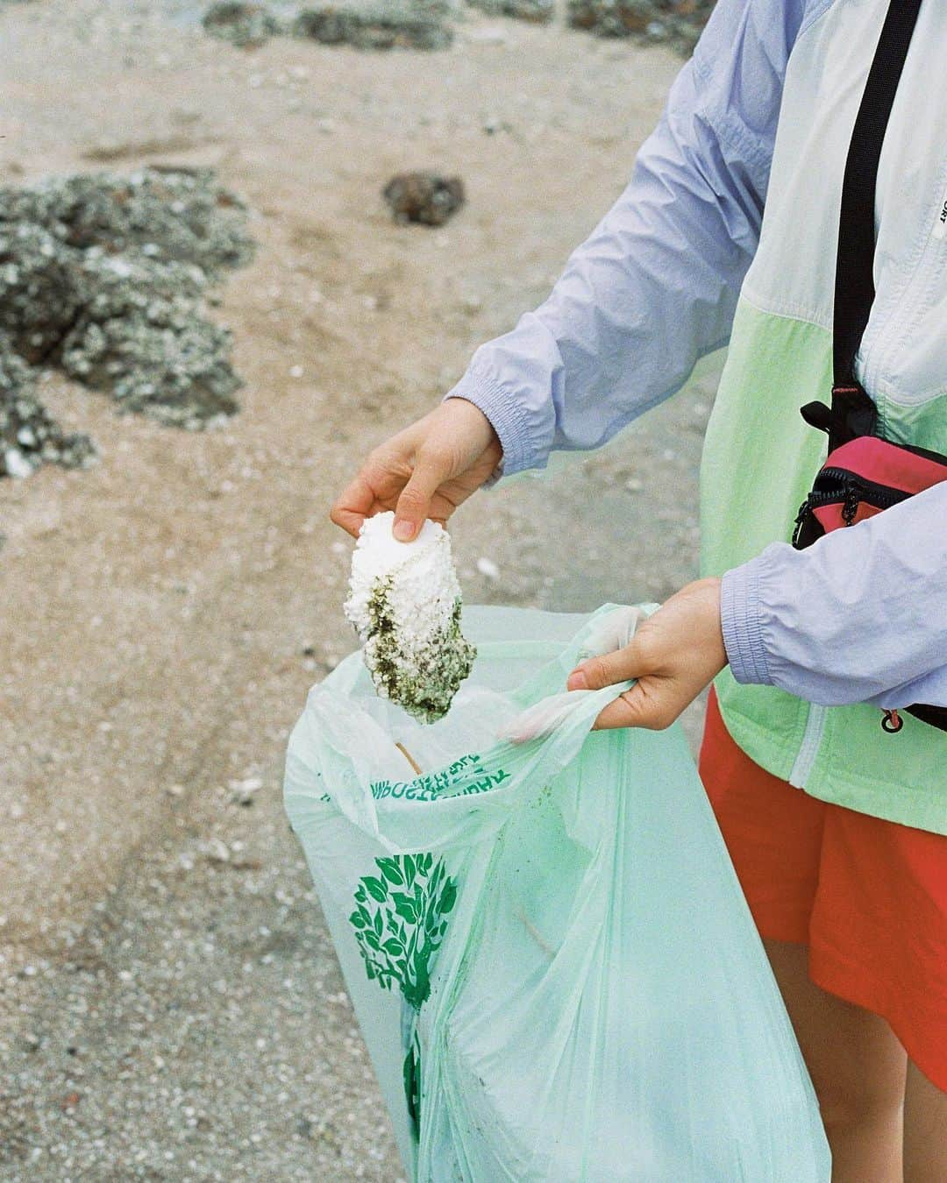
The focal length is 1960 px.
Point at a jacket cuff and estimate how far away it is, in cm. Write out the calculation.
Location: (744, 625)
Edge pixels: (737, 567), (751, 682)
Apparent span = √((751 − 737)² + (682 − 567)²) = 116 px
Physical span ≈ 7.3 cm
Distance from the camera = focal length × physical span / apparent span = 1960 × 7.3 / 116 = 123.3 cm
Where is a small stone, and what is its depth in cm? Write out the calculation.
Location: (423, 198)
Edge pixels: (385, 198), (464, 198)
Apparent span = 464 − 385 = 79 px
Physical span ≈ 14.3 cm
Distance from the camera = focal length × physical span / apparent span = 1960 × 14.3 / 79 = 354.8 cm
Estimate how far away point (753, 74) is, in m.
1.34
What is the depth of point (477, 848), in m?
1.38
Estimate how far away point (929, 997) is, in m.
1.32
